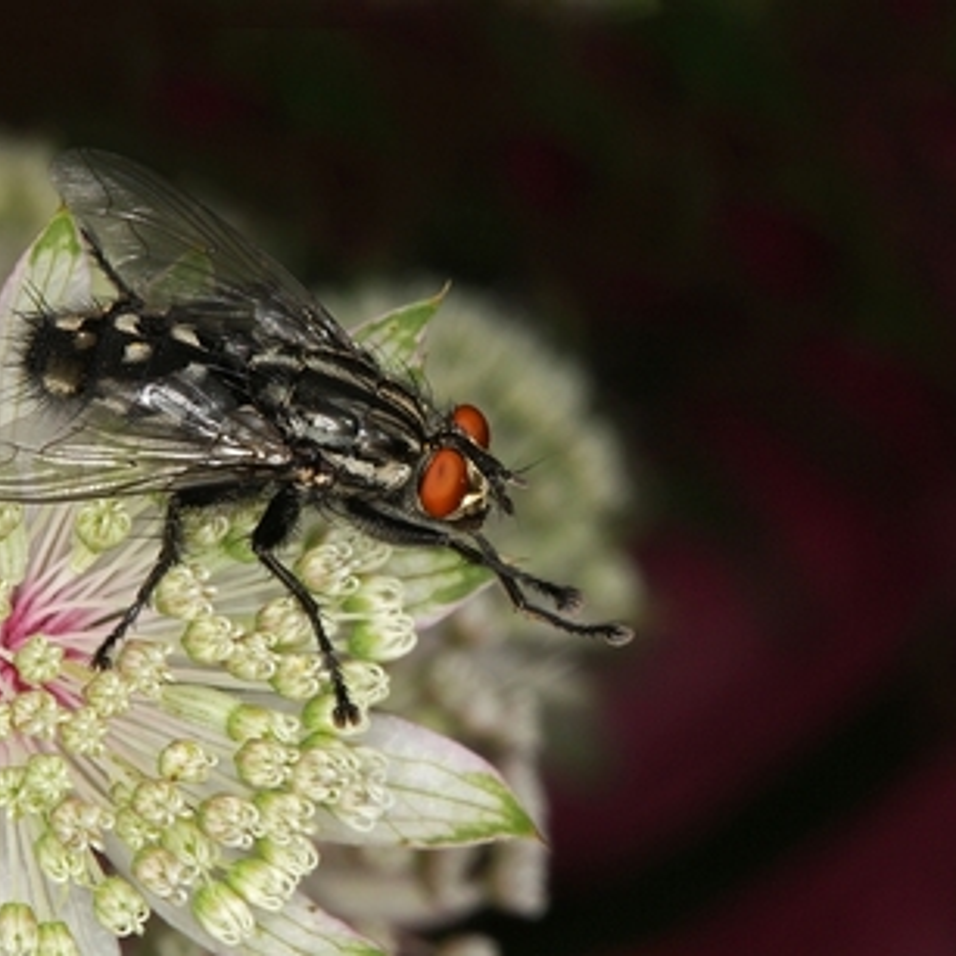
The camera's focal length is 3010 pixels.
the fly distance to camera (centimetres) = 7.1
length estimate for the fly (centimetres) = 1.6
